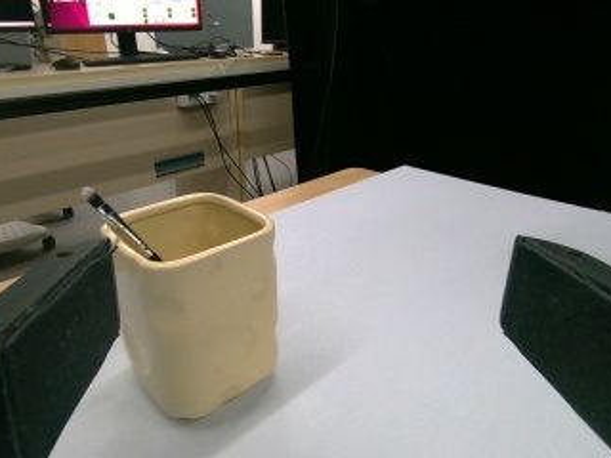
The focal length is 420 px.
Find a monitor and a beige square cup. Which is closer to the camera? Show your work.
Monitor: at (79, 18), depth ≈ 151.9 cm
Beige square cup: at (197, 300), depth ≈ 20.9 cm
Depths: 20.9 < 151.9
Closer: beige square cup
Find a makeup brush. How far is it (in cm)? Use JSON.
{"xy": [107, 214], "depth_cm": 23.4}
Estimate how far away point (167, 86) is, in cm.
113.9
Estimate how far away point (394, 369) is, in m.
0.277
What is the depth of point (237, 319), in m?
0.231
